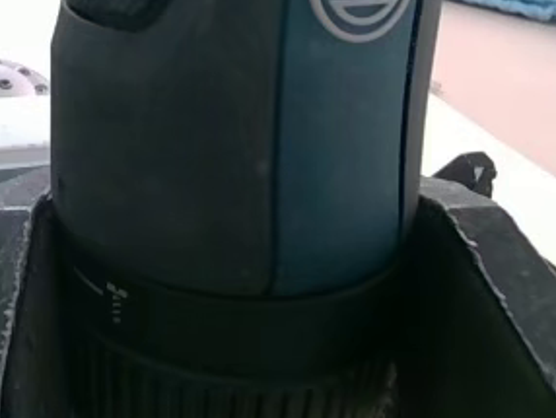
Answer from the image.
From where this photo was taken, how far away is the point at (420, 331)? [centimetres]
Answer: 8.3
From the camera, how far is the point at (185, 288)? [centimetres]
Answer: 7.1
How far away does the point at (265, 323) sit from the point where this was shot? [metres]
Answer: 0.073
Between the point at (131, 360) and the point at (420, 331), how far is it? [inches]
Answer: 1.2
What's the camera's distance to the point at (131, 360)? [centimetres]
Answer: 7.7
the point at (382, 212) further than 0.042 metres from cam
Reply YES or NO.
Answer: YES
